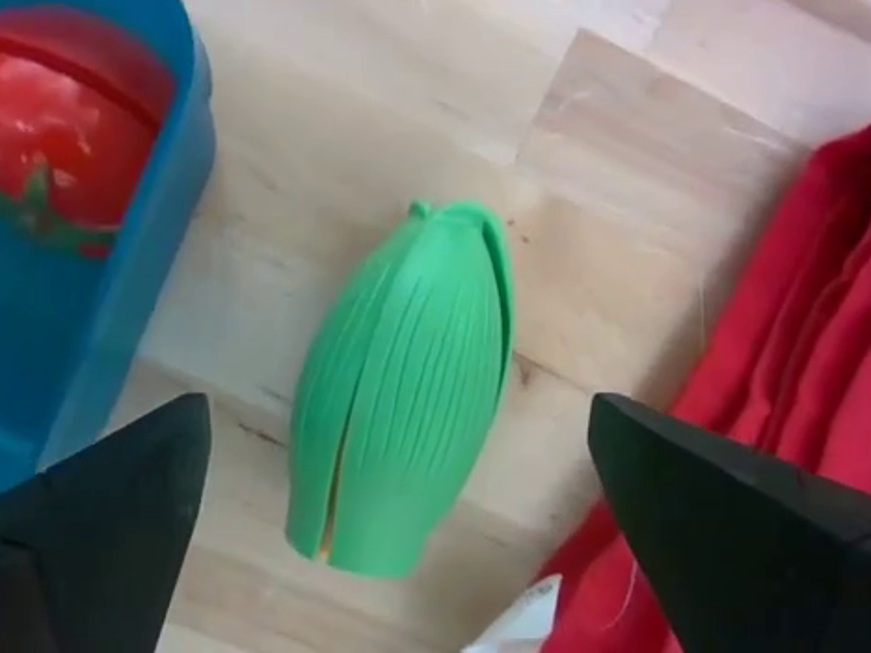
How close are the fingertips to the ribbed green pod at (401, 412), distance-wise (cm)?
4.0 centimeters
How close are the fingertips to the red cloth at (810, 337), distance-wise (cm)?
13.8 centimeters
